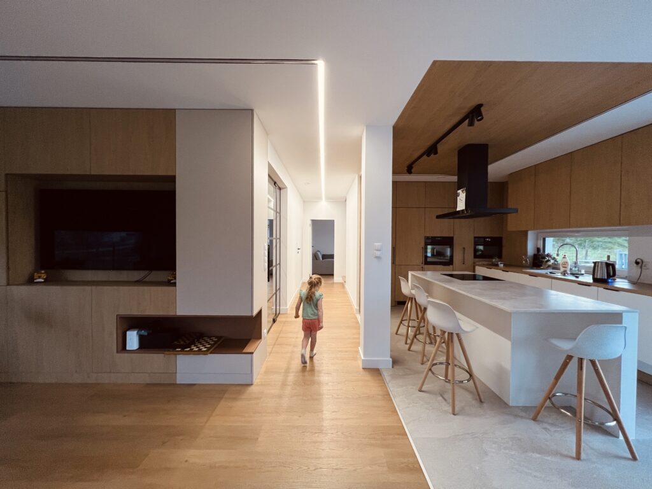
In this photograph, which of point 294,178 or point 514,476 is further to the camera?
point 294,178

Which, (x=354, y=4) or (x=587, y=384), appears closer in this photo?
(x=354, y=4)

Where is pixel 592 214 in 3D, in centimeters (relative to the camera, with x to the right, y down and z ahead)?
(360, -40, 361)

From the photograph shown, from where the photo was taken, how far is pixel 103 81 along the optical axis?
2143mm

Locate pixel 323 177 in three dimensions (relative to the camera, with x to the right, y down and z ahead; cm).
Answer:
(-6, -134, 537)

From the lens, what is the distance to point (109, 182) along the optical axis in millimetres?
2957

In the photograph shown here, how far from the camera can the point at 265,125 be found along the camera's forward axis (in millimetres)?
2908

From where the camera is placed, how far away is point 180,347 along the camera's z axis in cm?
265

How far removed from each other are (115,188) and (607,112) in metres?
5.21

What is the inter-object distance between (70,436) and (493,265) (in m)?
6.41

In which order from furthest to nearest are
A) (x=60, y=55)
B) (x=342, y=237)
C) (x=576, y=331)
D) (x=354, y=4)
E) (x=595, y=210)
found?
(x=342, y=237) > (x=595, y=210) > (x=576, y=331) > (x=60, y=55) > (x=354, y=4)

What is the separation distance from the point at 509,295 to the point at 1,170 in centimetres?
497

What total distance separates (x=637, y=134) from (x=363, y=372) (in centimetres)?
411

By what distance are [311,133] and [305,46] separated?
4.53 feet

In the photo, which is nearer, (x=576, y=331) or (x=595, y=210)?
(x=576, y=331)

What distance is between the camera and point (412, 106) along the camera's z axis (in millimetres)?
2561

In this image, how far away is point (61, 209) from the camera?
279 centimetres

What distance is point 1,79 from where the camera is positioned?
2123 mm

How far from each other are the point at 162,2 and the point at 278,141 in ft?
6.54

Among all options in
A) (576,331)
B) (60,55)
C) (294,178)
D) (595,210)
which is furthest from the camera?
(294,178)

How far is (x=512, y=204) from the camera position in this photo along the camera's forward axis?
5238mm

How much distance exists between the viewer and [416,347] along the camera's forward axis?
11.6 ft

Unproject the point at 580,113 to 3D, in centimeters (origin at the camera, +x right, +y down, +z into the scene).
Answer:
(258, -133, 271)
